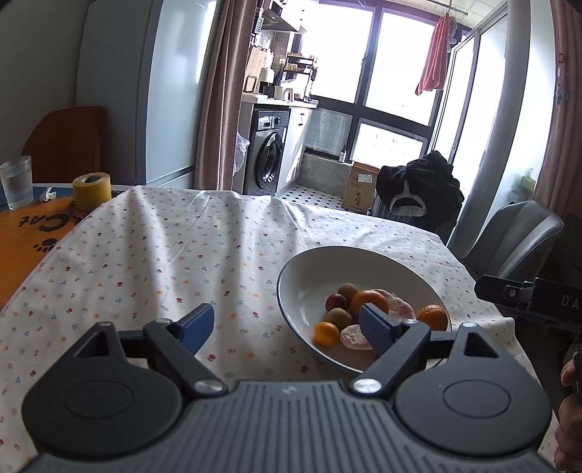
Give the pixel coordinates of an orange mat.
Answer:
(29,233)

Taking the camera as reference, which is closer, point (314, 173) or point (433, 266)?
point (433, 266)

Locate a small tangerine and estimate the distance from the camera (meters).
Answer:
(326,334), 0.248 meters

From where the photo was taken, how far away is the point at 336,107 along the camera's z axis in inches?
102.20

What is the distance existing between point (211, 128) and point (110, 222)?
916 millimetres

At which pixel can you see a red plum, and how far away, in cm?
(337, 301), 28.9 cm

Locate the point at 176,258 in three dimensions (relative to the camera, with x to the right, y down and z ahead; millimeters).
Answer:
(-148, 21, 341)

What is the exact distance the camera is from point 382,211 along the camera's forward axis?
4.289ft

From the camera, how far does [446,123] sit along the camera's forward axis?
1976mm

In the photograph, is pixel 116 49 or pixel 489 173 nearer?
pixel 116 49

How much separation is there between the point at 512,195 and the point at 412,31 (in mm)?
2097

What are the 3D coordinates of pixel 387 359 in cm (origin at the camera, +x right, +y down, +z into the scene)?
(2.9, 3.4, 7.0)

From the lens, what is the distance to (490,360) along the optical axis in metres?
0.057

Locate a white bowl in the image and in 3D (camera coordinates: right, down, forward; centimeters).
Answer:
[364,262], at (10.6, 2.7, 36.0)

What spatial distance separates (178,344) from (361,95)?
2.930 meters

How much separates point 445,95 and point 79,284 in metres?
2.896

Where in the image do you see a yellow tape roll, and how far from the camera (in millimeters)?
(91, 191), 391 millimeters

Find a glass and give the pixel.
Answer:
(16, 182)

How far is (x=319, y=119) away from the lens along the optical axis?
2.757 meters

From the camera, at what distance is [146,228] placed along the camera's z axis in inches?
14.33

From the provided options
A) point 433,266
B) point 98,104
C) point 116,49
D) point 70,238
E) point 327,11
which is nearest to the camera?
point 70,238

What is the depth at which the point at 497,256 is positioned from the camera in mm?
958

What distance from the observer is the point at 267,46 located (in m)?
2.277
